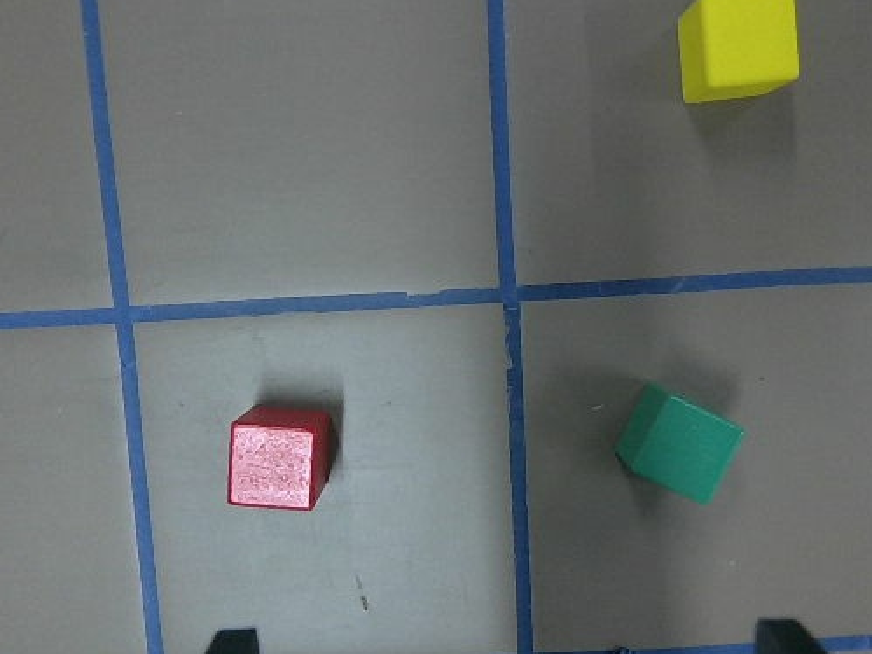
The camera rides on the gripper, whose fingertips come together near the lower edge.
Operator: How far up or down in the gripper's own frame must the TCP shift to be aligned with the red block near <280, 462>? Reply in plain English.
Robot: The TCP, moving up or down in gripper coordinates to center on the red block near <280, 462>, needs to go 0.04 m down.
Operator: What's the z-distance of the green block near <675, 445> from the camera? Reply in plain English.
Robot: The depth of the green block near <675, 445> is 0.46 m.
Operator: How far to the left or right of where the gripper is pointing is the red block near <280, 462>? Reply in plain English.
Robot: The arm's lateral step to align the jaws with the red block near <280, 462> is 0.11 m left.
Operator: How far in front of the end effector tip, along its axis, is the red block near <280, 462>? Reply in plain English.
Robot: Along where the gripper points, the separation between its tips and the red block near <280, 462> is 0.30 m.
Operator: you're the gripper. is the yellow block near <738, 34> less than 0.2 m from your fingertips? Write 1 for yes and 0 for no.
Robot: 0
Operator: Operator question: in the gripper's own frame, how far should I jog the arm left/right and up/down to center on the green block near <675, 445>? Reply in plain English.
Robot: The sideways and vertical offset from the gripper's axis to the green block near <675, 445> is 0.12 m right and 0.03 m down.
